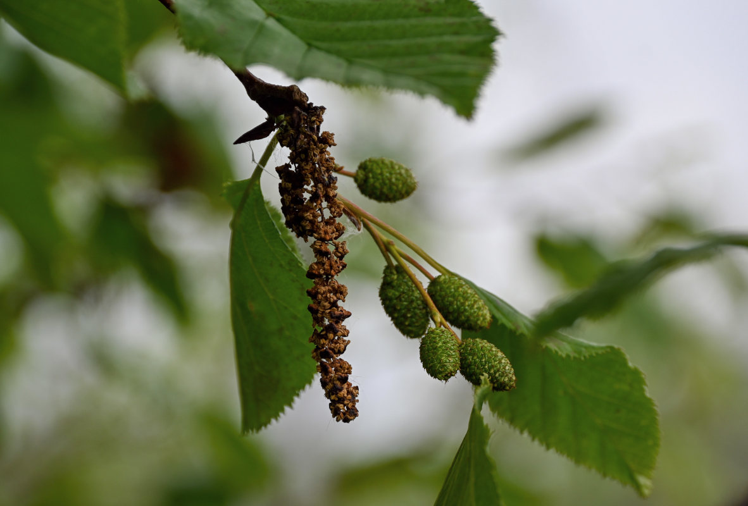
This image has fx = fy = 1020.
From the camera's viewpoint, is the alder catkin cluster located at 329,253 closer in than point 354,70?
Nope
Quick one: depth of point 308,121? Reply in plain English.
The camera is 7.1 inches from point 308,121.
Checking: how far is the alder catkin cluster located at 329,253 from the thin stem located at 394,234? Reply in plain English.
The distance is about 0.7 inches.
